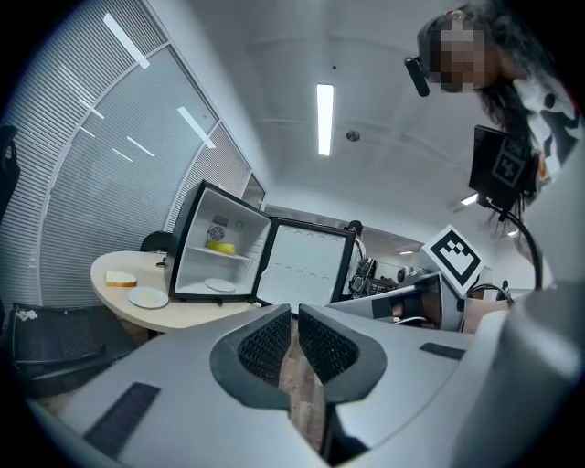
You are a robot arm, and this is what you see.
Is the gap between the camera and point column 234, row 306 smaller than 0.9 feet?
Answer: no
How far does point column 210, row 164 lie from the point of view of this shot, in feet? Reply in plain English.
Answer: The camera is 4.9 feet from point column 210, row 164.
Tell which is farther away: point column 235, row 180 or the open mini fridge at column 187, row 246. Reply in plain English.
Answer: Point column 235, row 180.
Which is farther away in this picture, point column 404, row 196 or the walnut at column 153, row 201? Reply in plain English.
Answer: I can't answer that: there isn't a walnut in the photo.
